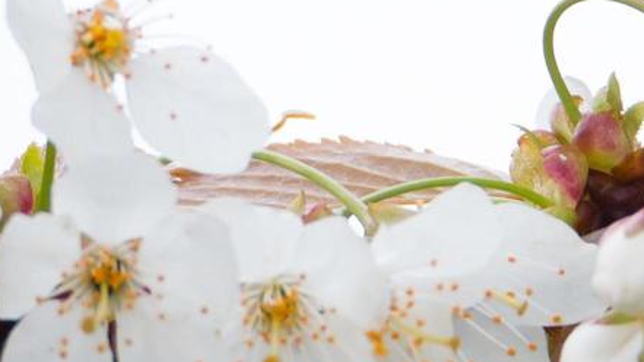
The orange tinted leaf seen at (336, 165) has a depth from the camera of 25.4 centimetres.
